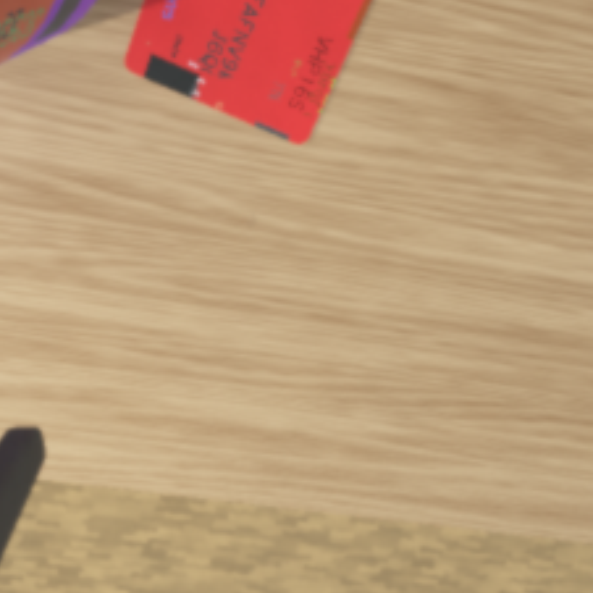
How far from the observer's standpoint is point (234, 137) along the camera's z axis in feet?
0.686

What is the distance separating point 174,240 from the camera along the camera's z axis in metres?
0.223

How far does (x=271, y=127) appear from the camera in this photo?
20.7cm

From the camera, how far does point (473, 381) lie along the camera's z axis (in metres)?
0.247

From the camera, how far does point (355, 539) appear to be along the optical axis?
4.155ft
